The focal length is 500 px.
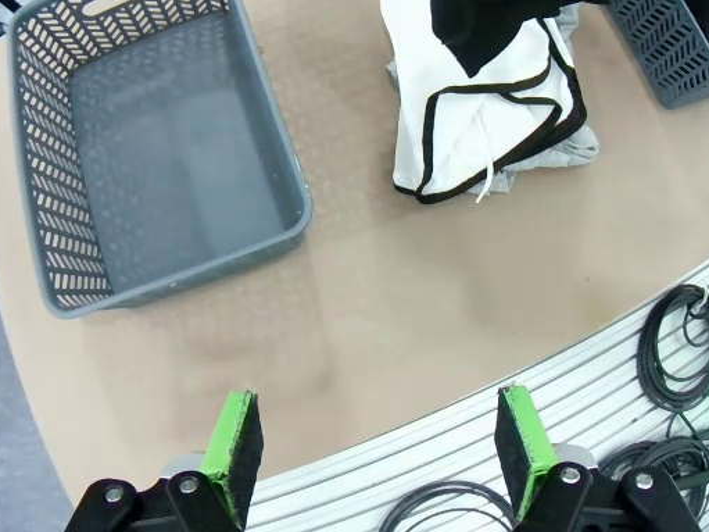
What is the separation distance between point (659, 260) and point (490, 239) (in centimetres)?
21.0

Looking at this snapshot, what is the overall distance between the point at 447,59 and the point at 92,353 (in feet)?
1.51

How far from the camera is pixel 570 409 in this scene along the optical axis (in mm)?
616

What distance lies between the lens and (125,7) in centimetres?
42.5

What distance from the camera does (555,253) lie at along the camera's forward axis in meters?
0.49

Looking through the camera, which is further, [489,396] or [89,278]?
[489,396]

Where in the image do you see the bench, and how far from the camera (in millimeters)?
(382, 313), 473 millimeters

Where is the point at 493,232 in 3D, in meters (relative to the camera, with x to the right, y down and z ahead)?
(0.138, -0.033, 0.486)

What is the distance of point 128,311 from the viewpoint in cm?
46.1

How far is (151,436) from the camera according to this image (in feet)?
1.48

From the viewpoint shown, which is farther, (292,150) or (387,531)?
(387,531)

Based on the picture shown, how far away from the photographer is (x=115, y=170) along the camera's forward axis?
1.540ft

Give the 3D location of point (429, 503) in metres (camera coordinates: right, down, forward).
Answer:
(0.095, 0.306, 0.592)

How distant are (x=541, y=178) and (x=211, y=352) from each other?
376 millimetres

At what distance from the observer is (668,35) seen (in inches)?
17.36

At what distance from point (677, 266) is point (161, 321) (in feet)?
1.84

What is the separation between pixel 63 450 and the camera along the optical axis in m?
0.44

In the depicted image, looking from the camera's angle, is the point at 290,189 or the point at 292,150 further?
the point at 290,189
